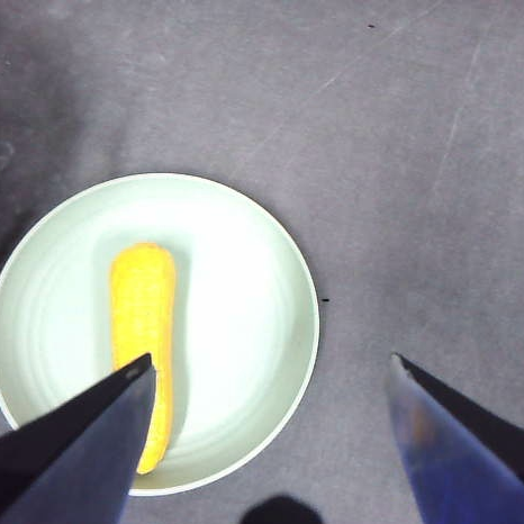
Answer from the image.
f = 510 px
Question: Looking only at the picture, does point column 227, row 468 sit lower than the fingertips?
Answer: Yes.

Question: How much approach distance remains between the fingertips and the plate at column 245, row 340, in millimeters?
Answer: 185 millimeters ahead.

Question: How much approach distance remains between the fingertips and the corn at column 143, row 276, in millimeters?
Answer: 170 millimeters ahead.

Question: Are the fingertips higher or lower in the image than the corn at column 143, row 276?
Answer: In the image, the fingertips appear lower than the corn at column 143, row 276.

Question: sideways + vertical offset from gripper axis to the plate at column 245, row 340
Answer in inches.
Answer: Move 0.7 inches left and 3.8 inches down.

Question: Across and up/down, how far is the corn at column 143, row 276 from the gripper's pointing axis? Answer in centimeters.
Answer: Move 7.8 centimeters left and 4.3 centimeters down.

